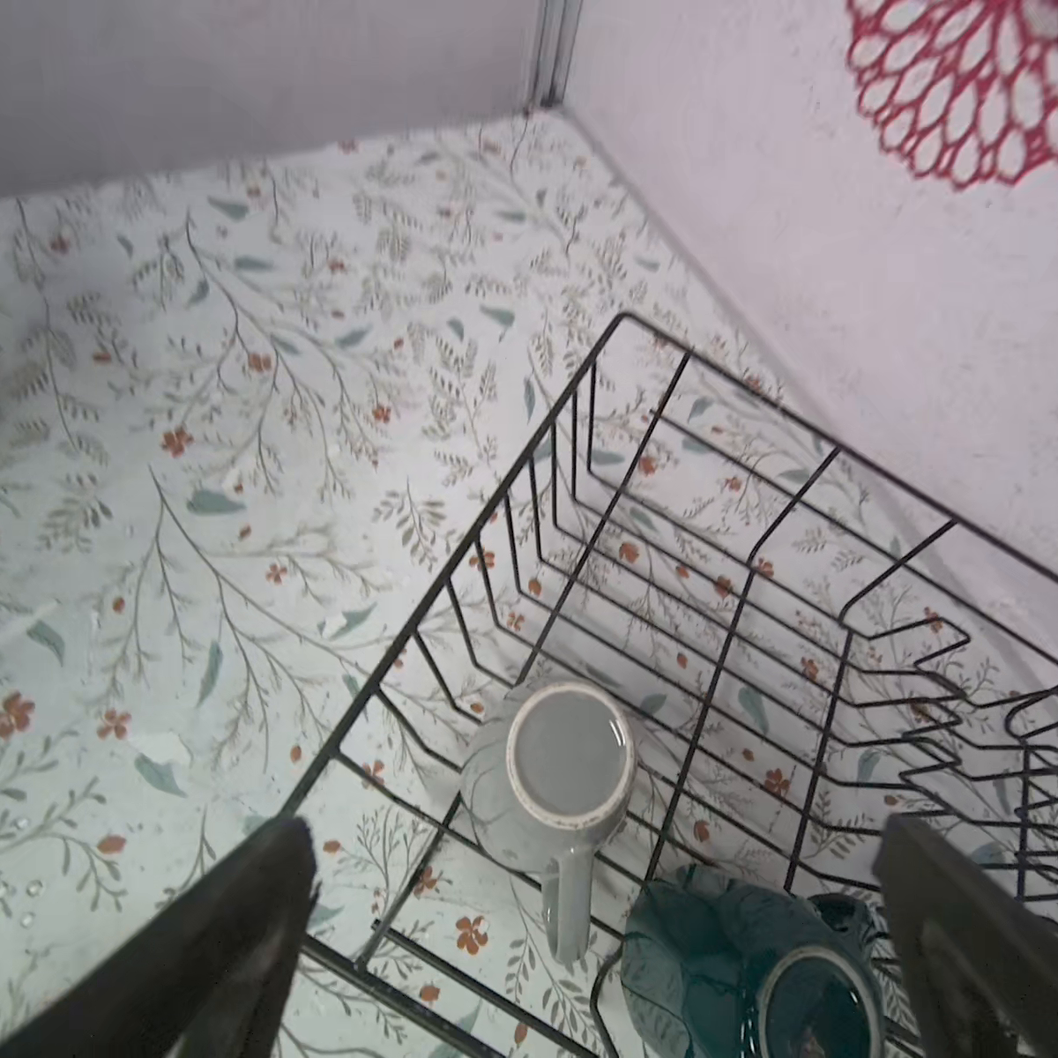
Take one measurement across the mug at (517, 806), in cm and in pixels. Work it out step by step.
Actual span ≈ 6.7 cm
Opposite edges: (461, 790), (611, 834)
Span in pixels = √((611 - 461)² + (834 - 790)²) = 156 px
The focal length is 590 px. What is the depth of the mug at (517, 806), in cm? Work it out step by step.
Distance = focal length · actual span / span in pixels = 590 · 6.7 / 156 = 25.3 cm
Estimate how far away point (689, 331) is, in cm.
54.9
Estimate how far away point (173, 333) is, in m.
0.41
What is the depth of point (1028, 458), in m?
0.45
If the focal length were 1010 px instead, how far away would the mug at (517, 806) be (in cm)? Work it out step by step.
Distance = focal length · actual span / span in pixels = 1010 · 6.7 / 156 = 43.4 cm
